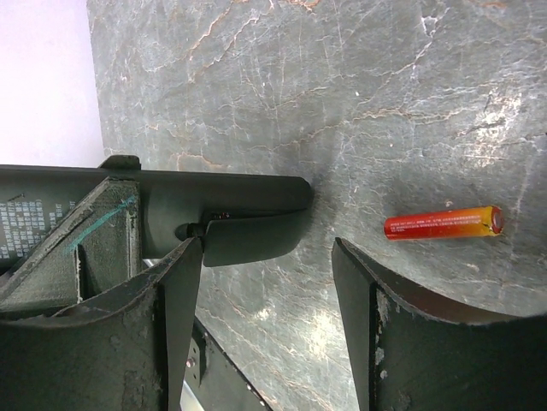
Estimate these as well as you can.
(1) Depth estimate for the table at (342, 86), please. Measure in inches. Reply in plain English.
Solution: The z-distance from the camera to the table at (342, 86) is 6.2 in.
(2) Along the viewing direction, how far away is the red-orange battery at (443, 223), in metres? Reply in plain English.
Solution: The range from the camera to the red-orange battery at (443, 223) is 0.125 m.
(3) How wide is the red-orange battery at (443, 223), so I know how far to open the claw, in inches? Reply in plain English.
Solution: From the image, the width of the red-orange battery at (443, 223) is estimated at 0.4 in.
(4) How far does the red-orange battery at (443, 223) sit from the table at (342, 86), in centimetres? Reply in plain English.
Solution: The distance from the table at (342, 86) to the red-orange battery at (443, 223) is 7.8 cm.
